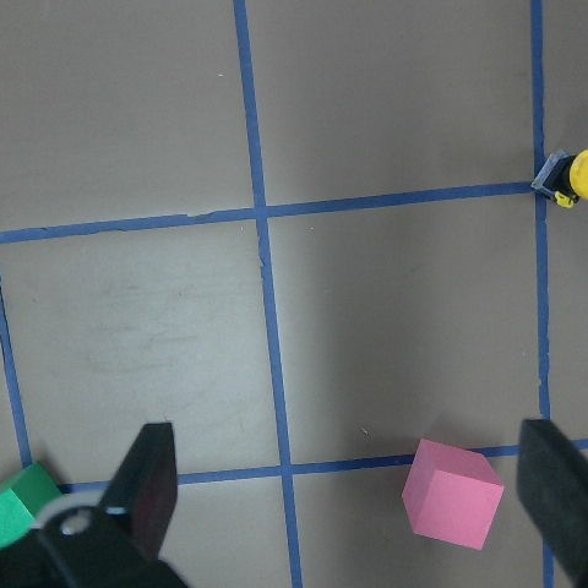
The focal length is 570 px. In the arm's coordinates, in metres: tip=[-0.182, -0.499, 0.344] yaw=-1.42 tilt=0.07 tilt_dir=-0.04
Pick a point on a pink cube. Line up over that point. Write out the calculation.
Pink cube: pixel (451, 496)
Spot straight below the gripper: (322, 280)
Offset right in the picture ~ 0.102 m
Offset up in the picture ~ -0.171 m
Picture right, in the arm's axes = (cos(yaw), sin(yaw)) = (cos(-1.42), sin(-1.42)) = (0.150, -0.989)
Picture up, in the arm's axes = (-sin(yaw), cos(yaw)) = (0.989, 0.150)
Move = offset right * picture right + offset up * picture up = 0.102 * (0.150, -0.989) + (-0.171) * (0.989, 0.150) = (-0.154, -0.127) m
Goal = tip + move = (-0.182, -0.499) + (-0.154, -0.127) = (-0.336, -0.626) m
Length of the move = sqrt((-0.154)**2 + (-0.127)**2) = 0.200 m
Lined up to begin with (within 0.02 m)? 0.200 >= 0.02, so no
